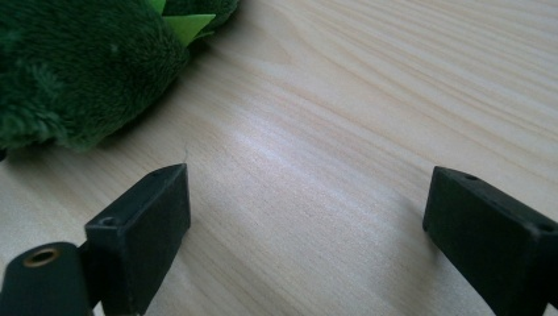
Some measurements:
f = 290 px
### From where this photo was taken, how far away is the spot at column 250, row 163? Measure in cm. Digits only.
11.3

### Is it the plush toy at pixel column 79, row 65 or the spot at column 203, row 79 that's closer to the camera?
plush toy at pixel column 79, row 65

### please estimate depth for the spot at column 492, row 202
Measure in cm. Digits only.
6.6

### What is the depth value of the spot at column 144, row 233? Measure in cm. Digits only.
6.2

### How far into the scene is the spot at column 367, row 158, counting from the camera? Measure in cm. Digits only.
11.4

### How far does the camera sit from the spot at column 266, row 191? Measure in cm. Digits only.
10.7

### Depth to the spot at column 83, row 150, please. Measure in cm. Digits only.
10.5

